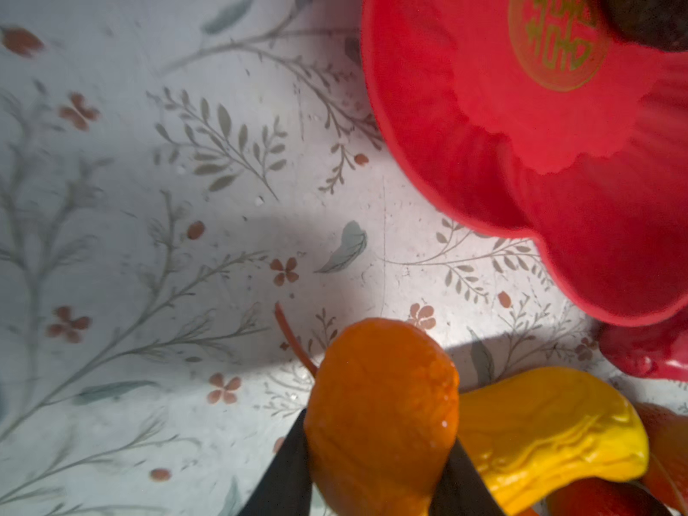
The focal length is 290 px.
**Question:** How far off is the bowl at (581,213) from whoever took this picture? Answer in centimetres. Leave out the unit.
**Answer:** 13.0

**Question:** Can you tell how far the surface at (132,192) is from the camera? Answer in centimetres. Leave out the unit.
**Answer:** 12.1

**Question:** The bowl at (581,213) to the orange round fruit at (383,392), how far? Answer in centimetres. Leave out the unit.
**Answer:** 13.1

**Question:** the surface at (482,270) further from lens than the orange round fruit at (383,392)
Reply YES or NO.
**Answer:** YES

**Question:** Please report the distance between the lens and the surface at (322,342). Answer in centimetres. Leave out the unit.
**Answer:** 13.5

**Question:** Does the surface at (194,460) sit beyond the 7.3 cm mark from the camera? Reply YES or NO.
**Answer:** YES

